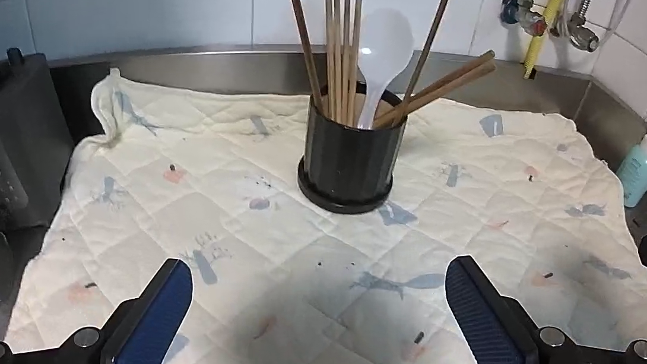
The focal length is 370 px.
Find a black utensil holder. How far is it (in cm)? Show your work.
Location: (346, 167)
Opposite edges: (304, 151), (393, 170)
Span in the image = √((393 - 304)² + (170 - 151)²) = 91 px
True span ≈ 9.8 cm
Depth = focal length · true span / span in the image = 370 · 9.8 / 91 = 39.8 cm
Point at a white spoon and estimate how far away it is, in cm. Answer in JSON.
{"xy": [386, 43], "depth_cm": 40.2}
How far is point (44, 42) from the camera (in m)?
0.399
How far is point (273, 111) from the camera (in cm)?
49.9
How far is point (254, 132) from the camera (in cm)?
49.8
